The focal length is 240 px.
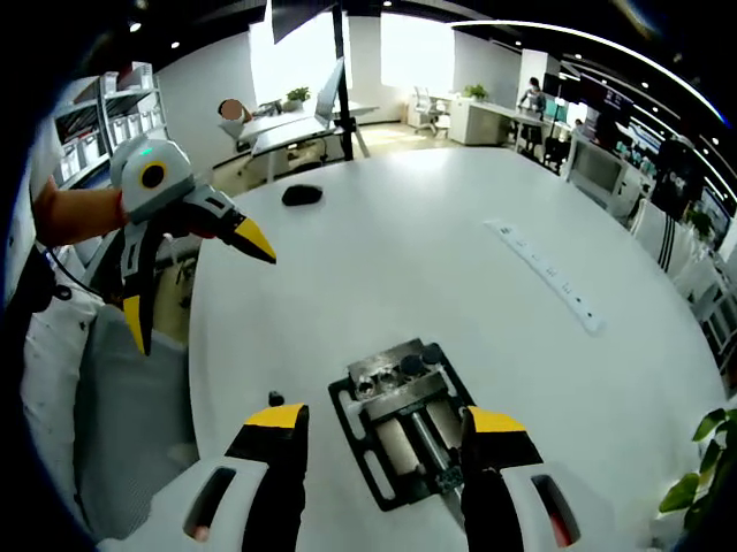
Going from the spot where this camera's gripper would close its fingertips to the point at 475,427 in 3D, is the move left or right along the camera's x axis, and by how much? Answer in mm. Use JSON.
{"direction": "right", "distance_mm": 35}

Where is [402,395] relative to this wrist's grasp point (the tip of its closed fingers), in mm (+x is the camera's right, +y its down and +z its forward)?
(16, 29, 81)

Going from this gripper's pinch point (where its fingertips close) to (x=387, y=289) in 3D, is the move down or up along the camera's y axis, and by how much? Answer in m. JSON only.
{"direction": "up", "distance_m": 0.069}

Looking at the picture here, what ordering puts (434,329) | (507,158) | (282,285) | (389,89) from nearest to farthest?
(434,329), (282,285), (507,158), (389,89)

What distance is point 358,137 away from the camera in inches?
67.59

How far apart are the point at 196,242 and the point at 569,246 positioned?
5.020ft

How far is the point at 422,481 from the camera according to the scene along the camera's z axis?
0.169 m

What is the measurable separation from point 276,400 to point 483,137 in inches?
170.22

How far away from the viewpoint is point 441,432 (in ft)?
0.637

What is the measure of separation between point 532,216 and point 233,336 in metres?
0.645

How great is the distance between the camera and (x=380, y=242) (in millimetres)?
411

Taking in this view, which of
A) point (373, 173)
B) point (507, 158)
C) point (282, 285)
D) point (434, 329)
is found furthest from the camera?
point (507, 158)

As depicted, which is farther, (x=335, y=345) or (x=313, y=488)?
(x=335, y=345)

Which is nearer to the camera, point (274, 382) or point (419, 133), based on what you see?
point (274, 382)

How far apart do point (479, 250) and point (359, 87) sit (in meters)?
4.535

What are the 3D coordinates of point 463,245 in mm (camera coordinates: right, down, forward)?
(146, -86, 404)

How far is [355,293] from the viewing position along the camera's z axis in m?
0.340

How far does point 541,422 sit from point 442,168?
0.664 metres

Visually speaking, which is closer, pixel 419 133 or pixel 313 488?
pixel 313 488

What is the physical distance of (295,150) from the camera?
2.800 m

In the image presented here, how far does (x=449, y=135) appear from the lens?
10.877 feet

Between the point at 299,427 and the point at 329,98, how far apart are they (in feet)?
2.783

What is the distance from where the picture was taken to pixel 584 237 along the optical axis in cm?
44.2

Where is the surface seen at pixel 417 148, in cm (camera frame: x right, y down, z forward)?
(52.0, -201.9, 292.7)

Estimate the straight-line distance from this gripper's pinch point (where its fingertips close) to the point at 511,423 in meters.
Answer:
0.069

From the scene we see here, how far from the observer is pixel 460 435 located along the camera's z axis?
195mm

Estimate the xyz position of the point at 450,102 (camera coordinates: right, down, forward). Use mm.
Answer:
(1149, -3110, 2936)
